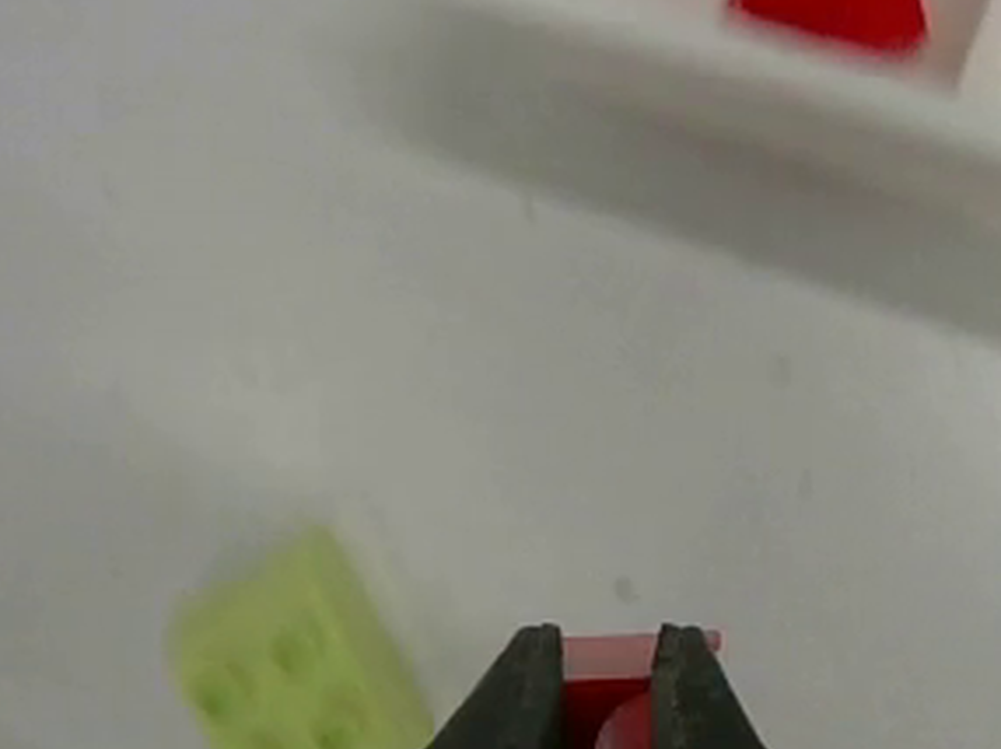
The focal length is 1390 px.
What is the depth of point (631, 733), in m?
0.126
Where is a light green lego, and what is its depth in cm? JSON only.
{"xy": [295, 680], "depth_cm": 24.1}
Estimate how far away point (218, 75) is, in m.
0.277
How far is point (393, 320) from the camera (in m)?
0.265
